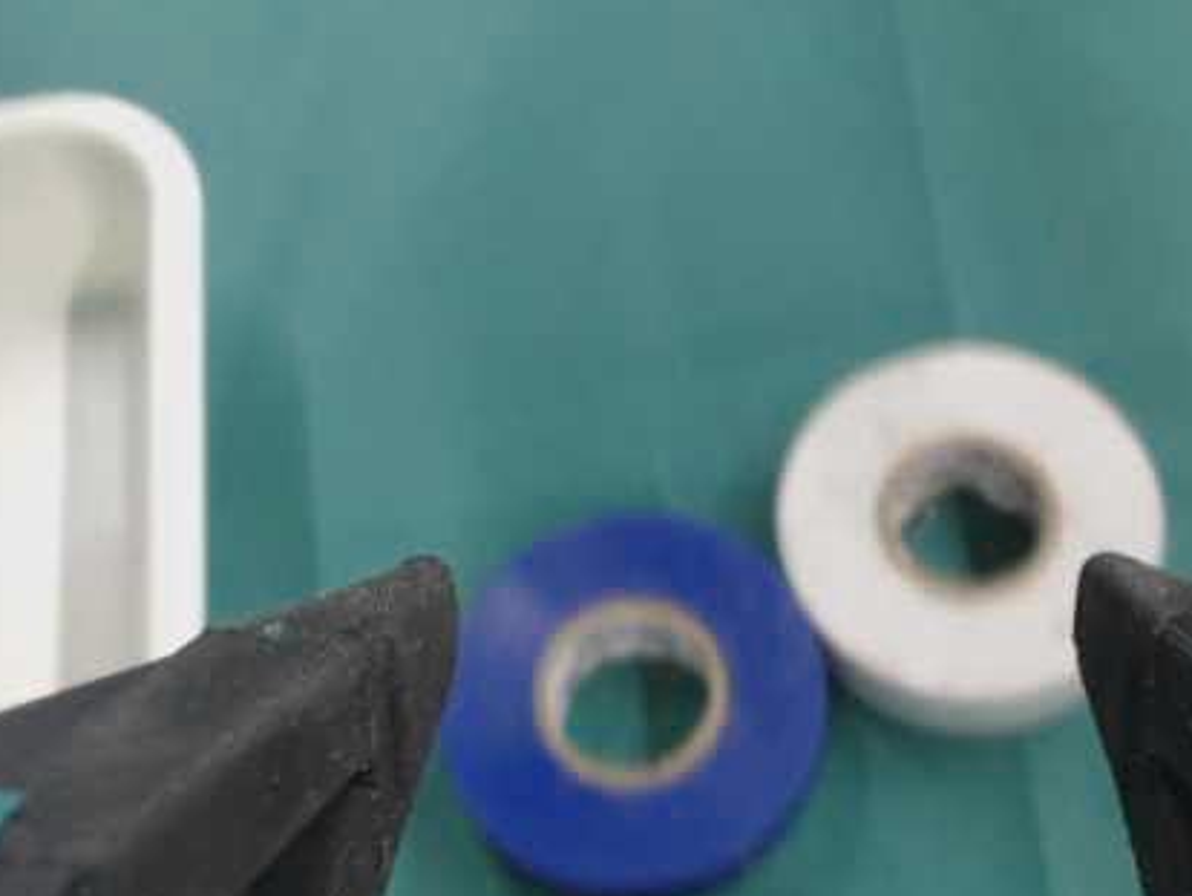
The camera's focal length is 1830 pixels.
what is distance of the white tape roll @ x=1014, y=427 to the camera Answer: ~0.375 m
